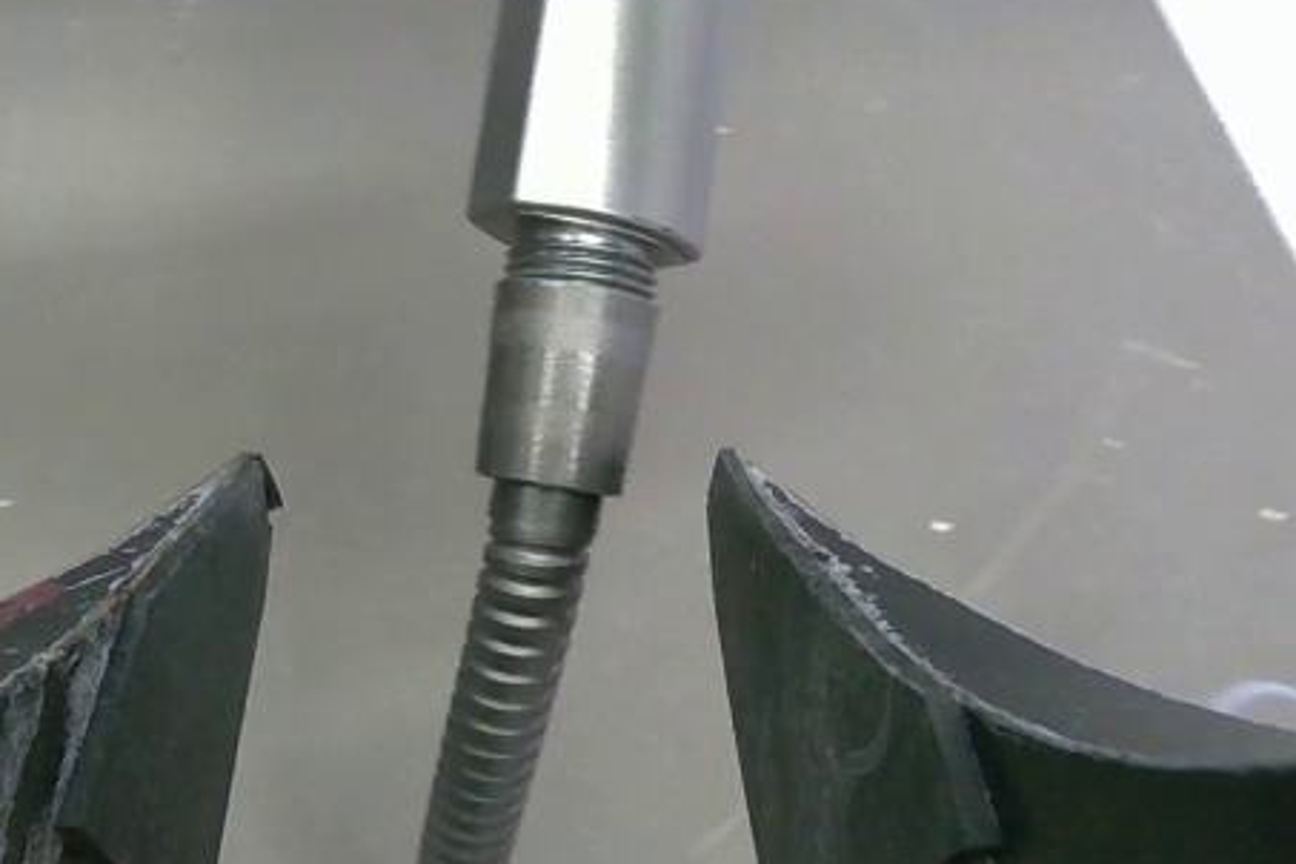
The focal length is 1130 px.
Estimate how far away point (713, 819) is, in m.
0.33
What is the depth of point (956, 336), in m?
0.45
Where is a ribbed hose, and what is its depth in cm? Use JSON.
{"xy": [542, 530], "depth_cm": 13.8}
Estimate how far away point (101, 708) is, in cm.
8.5
